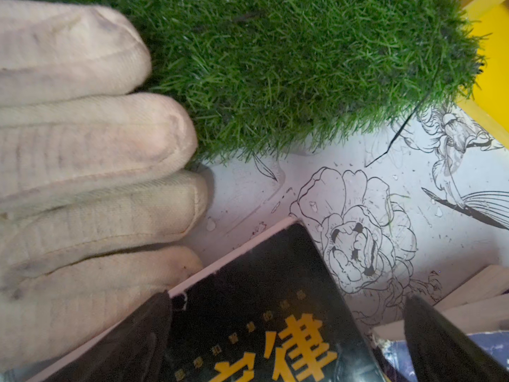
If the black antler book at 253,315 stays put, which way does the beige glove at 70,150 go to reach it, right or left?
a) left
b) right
b
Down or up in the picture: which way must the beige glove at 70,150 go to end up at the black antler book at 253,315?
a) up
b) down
b
